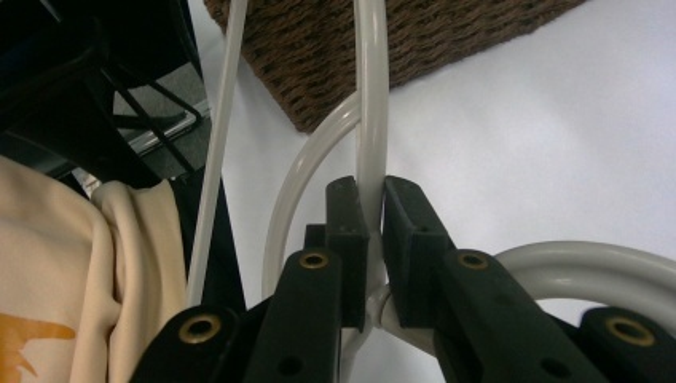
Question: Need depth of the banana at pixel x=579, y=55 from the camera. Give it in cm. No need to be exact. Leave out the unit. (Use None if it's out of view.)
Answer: None

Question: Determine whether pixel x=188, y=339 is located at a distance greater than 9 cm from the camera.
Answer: no

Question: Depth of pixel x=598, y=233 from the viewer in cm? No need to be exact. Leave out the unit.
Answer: 19

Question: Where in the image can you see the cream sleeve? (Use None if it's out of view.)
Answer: x=78, y=240

